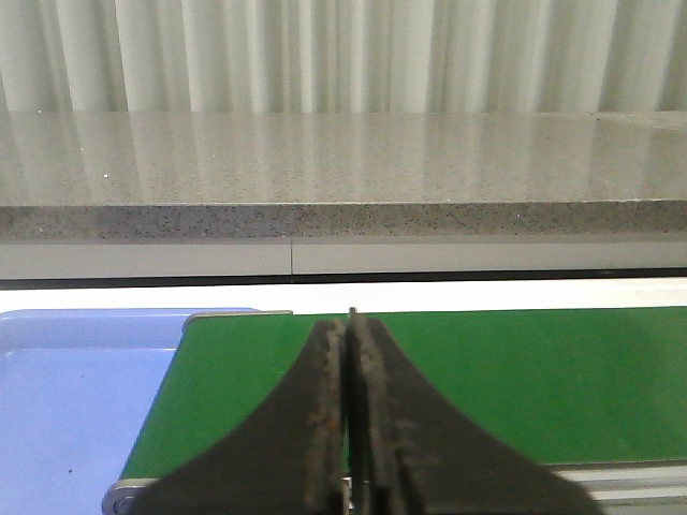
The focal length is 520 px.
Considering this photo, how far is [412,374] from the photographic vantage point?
0.300ft

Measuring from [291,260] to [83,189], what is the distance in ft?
0.81

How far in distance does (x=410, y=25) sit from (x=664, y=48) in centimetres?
49.5

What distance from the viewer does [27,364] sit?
0.44 meters

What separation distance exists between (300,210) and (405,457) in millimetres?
495

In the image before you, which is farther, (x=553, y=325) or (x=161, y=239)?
(x=161, y=239)

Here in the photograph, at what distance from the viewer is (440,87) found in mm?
1078

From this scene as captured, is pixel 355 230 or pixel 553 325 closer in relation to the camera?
pixel 553 325

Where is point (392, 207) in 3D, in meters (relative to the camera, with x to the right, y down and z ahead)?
(0.051, -0.028, 0.556)

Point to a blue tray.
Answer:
(63, 396)

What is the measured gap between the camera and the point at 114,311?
468 mm

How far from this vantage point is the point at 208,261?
581mm

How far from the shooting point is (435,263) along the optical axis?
591mm

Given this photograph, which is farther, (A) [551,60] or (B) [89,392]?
(A) [551,60]

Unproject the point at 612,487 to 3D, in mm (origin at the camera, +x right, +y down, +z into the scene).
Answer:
(134, 127, 264)

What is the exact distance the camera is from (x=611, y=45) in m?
1.04

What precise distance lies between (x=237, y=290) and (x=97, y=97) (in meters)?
0.71

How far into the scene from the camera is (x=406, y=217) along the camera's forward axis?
0.56m
